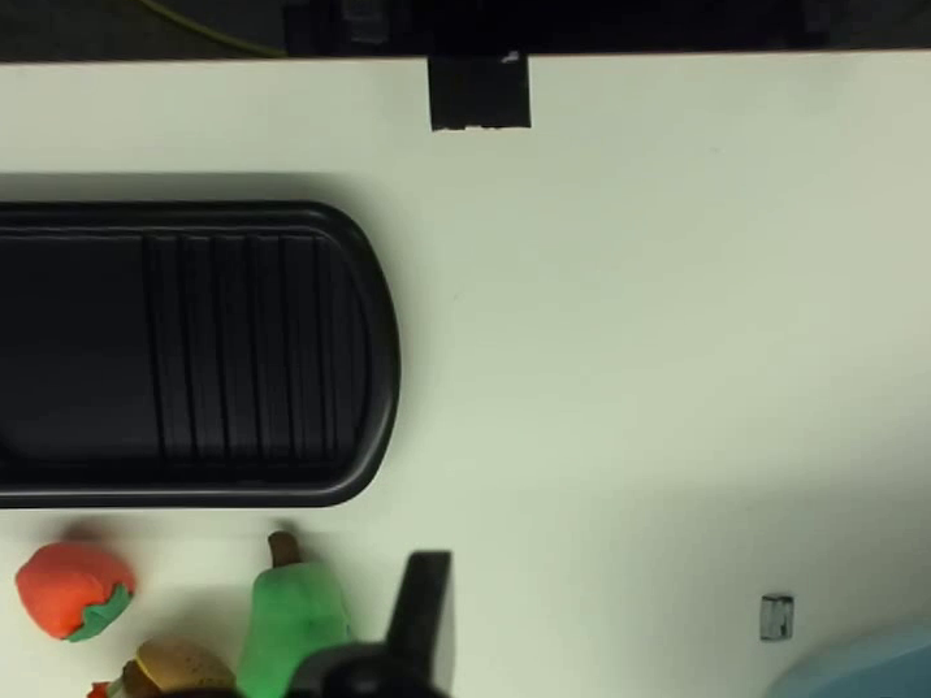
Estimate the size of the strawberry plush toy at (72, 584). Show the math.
Physical size ≈ 5.2 cm
Endpoints: (38, 549), (110, 622)
Size in the image = √((110 − 38)² + (622 − 549)²) = 103 px
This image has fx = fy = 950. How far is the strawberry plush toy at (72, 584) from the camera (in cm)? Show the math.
Distance = focal length × physical size / size in the image = 950 × 5.2 / 103 = 48.0 cm
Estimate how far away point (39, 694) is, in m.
0.550
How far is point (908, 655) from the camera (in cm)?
51.1
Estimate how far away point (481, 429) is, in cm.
51.0
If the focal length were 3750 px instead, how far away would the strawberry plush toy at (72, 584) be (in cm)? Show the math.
Distance = focal length × physical size / size in the image = 3750 × 5.2 / 103 = 189.3 cm
